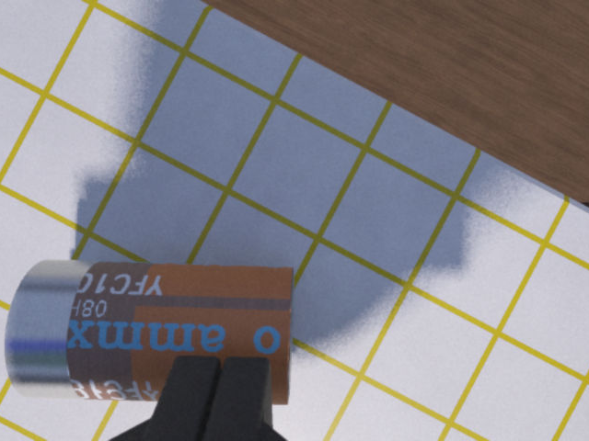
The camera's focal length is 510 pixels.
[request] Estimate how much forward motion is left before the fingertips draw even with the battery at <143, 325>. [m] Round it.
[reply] 0.01 meters
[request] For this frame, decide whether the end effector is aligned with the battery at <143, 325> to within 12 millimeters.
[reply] No
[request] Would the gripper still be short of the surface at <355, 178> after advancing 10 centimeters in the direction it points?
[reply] No
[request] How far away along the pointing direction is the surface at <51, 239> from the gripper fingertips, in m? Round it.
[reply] 0.04 meters
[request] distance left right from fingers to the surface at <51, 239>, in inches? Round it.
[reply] 2 inches to the left
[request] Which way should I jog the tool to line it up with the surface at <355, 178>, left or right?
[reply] Right
